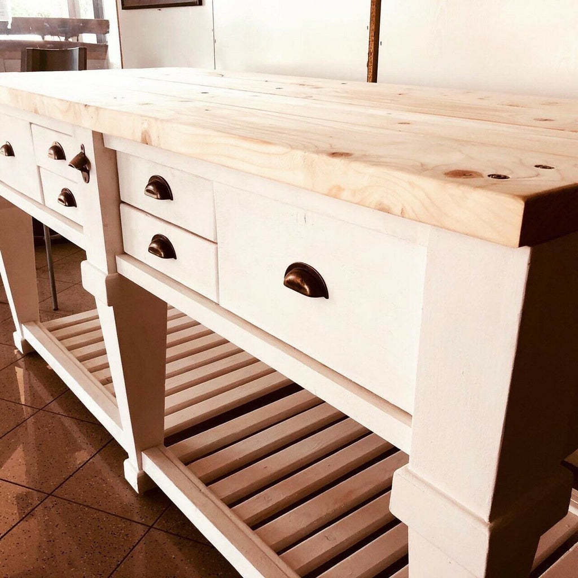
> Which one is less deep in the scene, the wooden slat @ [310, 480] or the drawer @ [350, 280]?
The drawer.
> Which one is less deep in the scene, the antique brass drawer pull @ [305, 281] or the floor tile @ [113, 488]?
The antique brass drawer pull.
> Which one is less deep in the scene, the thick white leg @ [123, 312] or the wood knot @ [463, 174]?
The wood knot.
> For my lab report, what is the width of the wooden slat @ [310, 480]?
~54 mm.
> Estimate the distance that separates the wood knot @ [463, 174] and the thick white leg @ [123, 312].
~997 mm.
